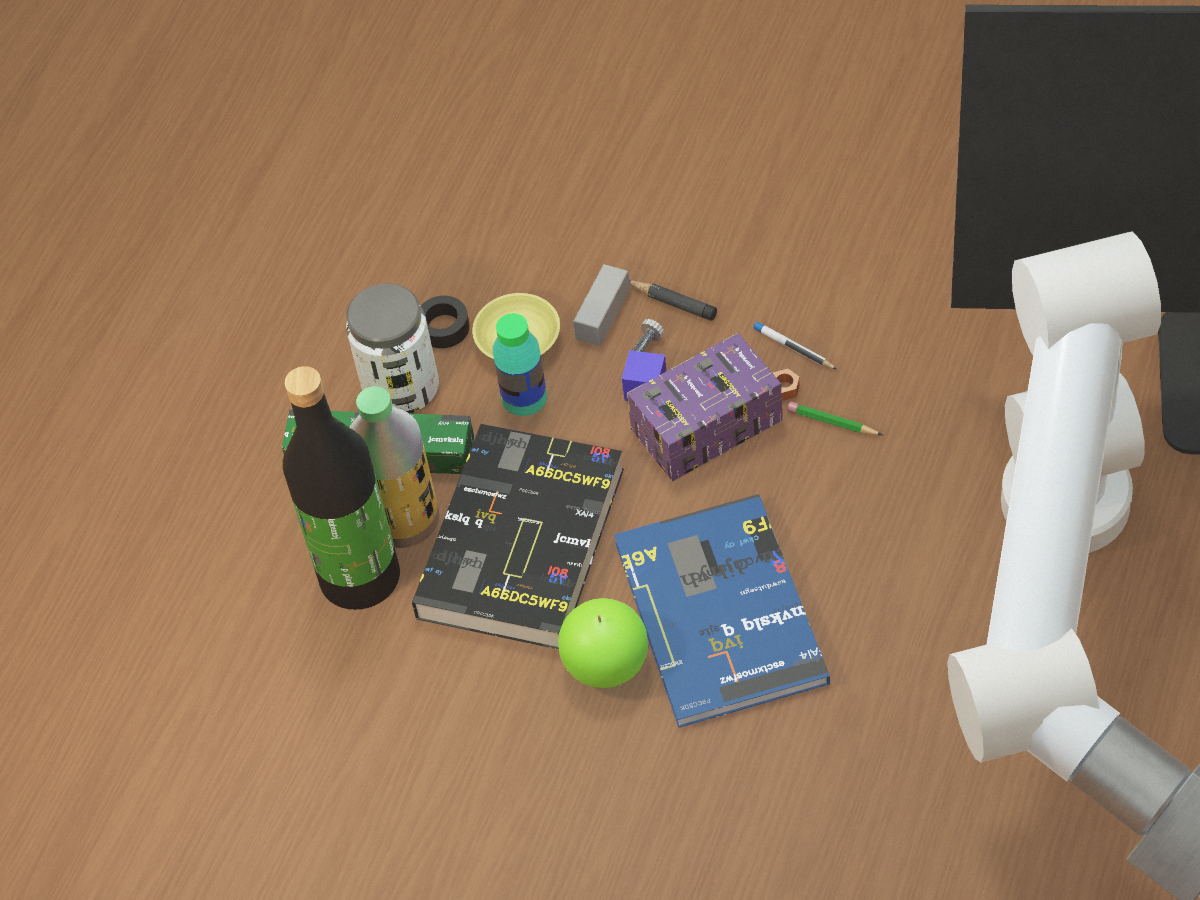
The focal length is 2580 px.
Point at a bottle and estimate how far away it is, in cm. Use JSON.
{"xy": [337, 500], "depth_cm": 222.2}
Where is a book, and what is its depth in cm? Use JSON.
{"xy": [519, 536], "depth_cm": 236.1}
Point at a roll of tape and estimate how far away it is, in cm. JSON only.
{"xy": [452, 331], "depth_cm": 252.0}
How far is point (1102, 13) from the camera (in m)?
2.048
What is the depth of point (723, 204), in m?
2.610
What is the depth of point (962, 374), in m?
2.463
